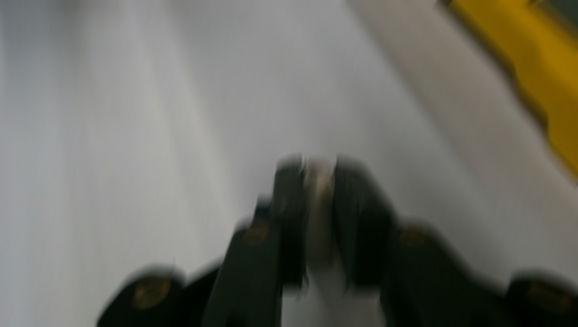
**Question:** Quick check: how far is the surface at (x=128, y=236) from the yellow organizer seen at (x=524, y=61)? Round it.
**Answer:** 7 inches

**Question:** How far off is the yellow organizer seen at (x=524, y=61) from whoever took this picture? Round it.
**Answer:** 4 inches

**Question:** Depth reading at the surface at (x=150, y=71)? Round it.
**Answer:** 6 inches

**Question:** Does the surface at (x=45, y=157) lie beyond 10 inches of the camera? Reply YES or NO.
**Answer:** NO

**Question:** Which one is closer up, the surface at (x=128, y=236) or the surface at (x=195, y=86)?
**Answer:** the surface at (x=128, y=236)

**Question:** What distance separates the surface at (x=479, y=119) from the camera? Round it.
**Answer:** 5 inches

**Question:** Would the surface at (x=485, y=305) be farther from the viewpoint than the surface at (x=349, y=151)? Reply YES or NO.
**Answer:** NO

